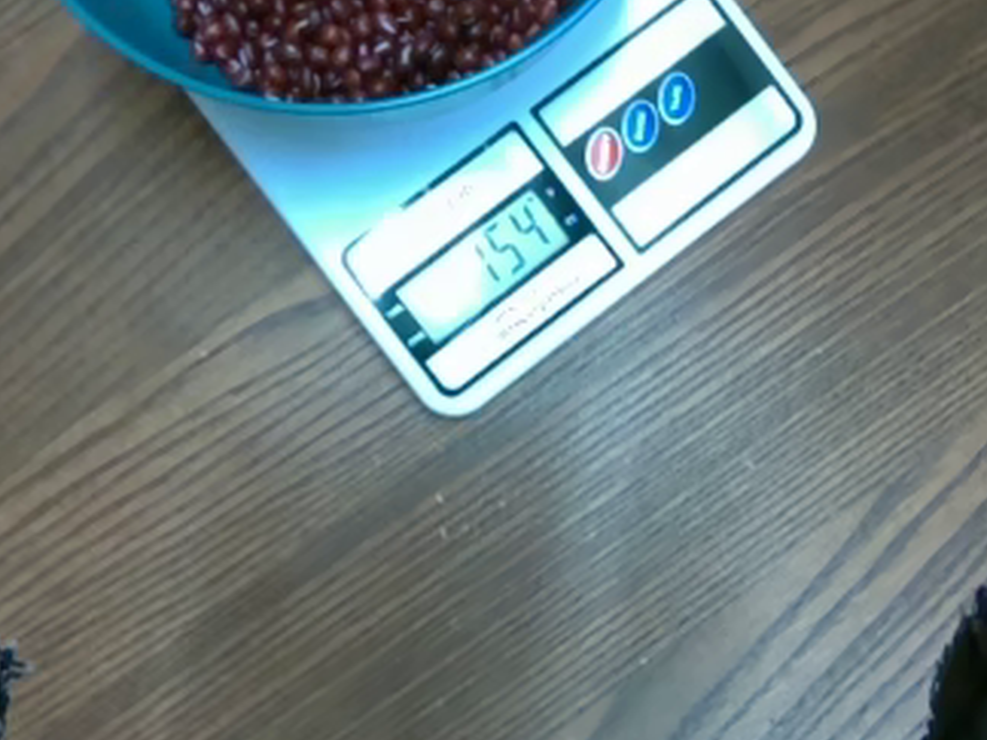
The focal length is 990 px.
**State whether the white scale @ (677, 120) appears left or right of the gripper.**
right

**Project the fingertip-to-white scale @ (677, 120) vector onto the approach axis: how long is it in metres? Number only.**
0.230

